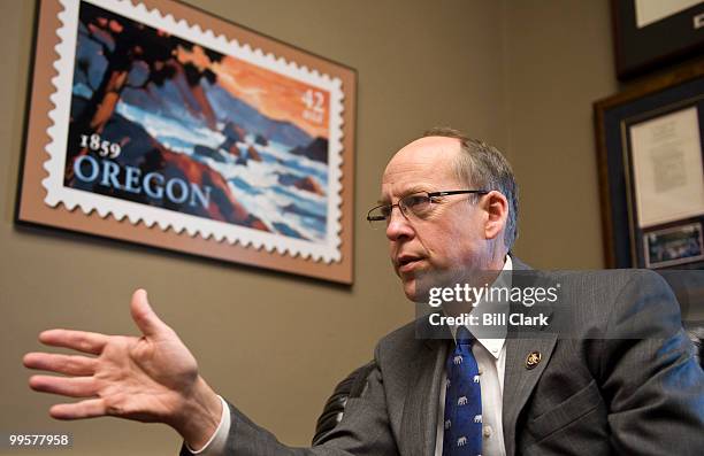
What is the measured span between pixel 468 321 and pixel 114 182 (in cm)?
114

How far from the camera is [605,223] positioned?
3.02 m

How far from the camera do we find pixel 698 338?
68.8 inches

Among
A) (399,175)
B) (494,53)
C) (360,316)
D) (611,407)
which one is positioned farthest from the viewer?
(494,53)

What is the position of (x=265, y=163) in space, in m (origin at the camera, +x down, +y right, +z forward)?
(-0.21, -0.29, 2.70)

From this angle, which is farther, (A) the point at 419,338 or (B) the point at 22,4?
(B) the point at 22,4

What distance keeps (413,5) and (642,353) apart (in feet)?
7.12

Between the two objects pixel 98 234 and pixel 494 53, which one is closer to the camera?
pixel 98 234

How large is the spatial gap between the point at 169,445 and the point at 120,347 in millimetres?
1163

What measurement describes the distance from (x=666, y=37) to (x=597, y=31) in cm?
34

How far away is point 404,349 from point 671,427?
0.71 metres

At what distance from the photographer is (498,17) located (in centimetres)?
367

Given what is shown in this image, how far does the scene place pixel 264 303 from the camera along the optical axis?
2.62 meters

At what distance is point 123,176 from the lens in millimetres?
2389

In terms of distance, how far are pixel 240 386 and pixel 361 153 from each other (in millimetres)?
976

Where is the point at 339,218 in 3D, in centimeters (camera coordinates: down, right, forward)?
(-3, -4, 285)

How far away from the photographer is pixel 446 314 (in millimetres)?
1905

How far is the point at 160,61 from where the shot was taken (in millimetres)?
2539

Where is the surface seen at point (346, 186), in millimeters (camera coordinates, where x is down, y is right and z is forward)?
(-146, -18, 2904)

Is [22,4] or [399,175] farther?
[22,4]

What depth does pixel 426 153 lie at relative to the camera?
196cm

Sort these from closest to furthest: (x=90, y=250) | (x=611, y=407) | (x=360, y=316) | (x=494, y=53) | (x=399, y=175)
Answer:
1. (x=611, y=407)
2. (x=399, y=175)
3. (x=90, y=250)
4. (x=360, y=316)
5. (x=494, y=53)

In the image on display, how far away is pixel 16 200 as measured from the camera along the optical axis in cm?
221
